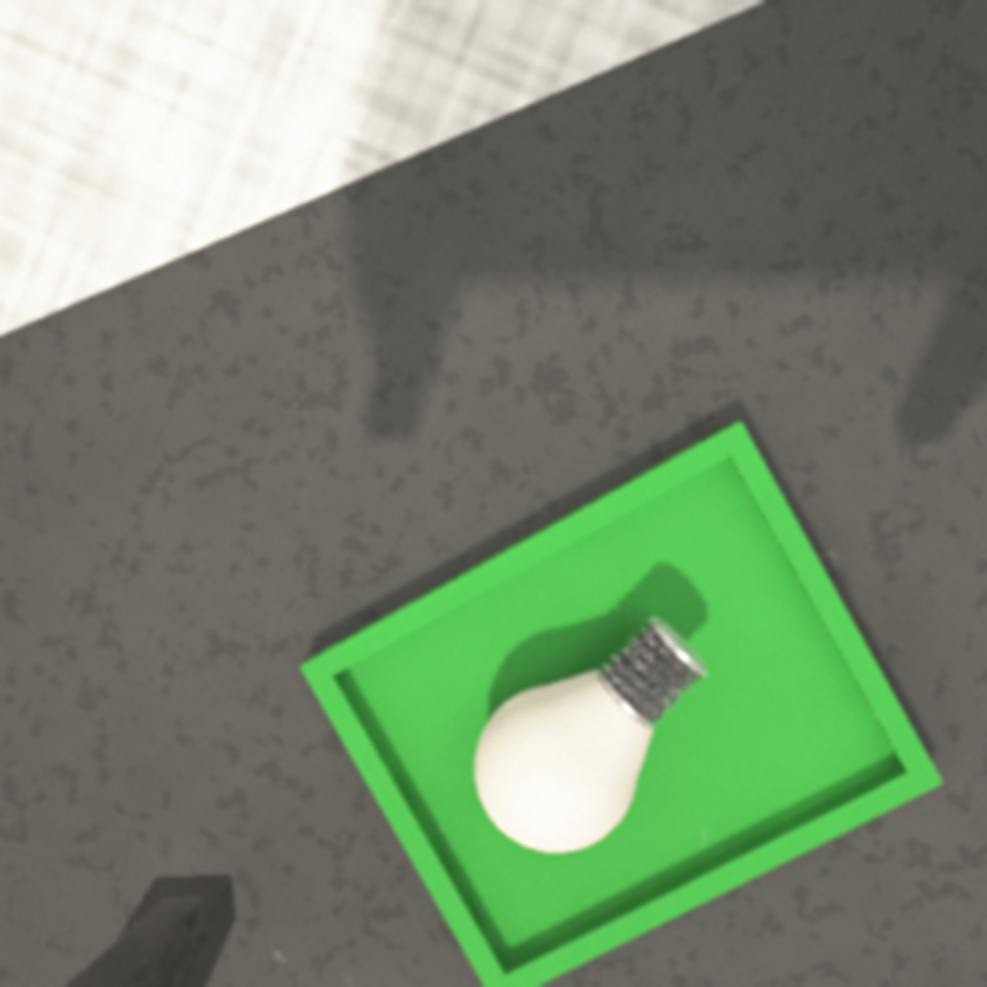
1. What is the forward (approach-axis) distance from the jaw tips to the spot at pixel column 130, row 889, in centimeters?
That'd be 12.1 centimeters.
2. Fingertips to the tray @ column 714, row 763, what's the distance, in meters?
Looks like 0.116 meters.
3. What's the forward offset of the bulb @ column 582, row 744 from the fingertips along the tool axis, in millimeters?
Still 82 millimeters.
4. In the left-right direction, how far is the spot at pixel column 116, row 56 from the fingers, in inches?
Maybe 4.0 inches left.
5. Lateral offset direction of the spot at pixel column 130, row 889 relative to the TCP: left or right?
Left, that's it.
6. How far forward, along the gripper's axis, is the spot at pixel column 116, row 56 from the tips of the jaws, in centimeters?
About 13.5 centimeters along the axis.
